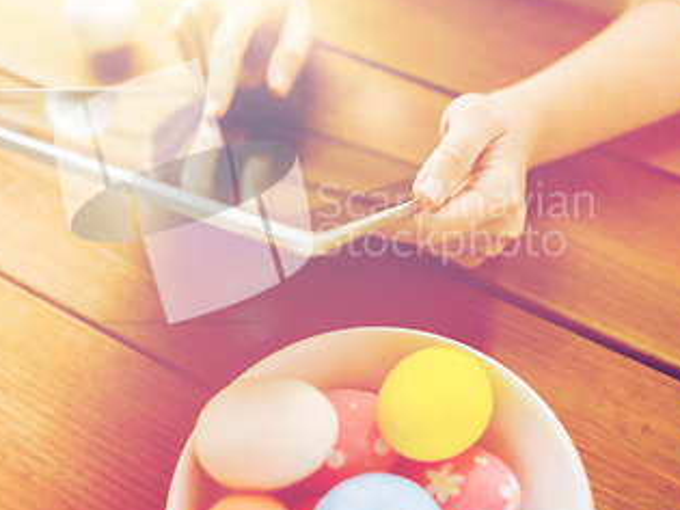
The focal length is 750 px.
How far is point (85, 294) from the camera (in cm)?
37.3
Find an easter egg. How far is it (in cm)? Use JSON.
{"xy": [264, 433], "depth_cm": 27.5}
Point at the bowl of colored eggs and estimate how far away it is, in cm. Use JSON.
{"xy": [381, 454], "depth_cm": 30.1}
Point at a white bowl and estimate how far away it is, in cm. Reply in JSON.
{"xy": [506, 437], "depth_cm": 29.2}
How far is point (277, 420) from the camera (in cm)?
27.6
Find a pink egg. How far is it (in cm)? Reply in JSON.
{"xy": [469, 489], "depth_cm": 28.3}
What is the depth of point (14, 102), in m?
0.444
